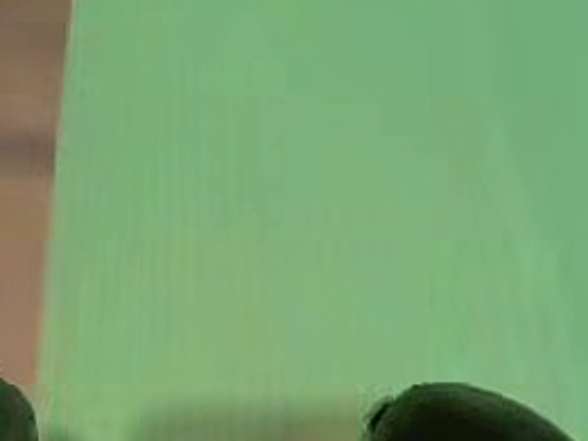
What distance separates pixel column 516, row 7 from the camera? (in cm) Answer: 19.8cm
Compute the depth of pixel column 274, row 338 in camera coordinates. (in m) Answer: 0.149m
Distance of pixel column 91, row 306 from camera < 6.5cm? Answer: Nope
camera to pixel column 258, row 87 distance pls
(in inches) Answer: 7.3in
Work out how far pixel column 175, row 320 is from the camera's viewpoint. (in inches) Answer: 5.9in
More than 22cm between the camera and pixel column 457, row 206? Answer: Nope
